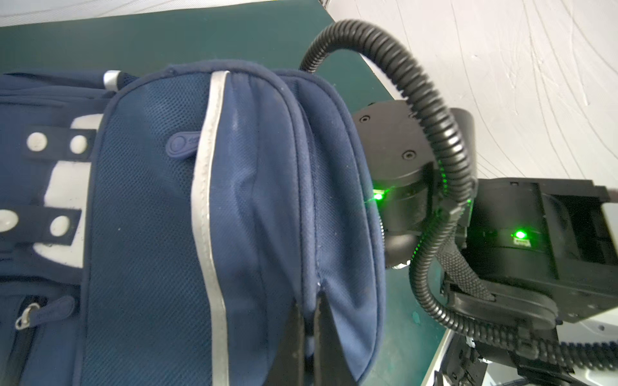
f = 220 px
> Give the depth of the point at (309,206) relative to the camera. In inches, please. Digits only.
3.5
> depth of the point at (516,244)
In inches, please. Digits only.
5.0
> How far off is the point at (268,345) from whoever took this picture, in inches? Digits only.
3.9
> Checking: how far is the point at (460,27) from my camera right now, in inches? Digits only.
16.8
> Answer this for the image: the point at (424,333) closer to the camera than the point at (308,115)? (Y/N)
N
> Depth to the point at (468,372), please. In inches, please. Digits only.
14.0
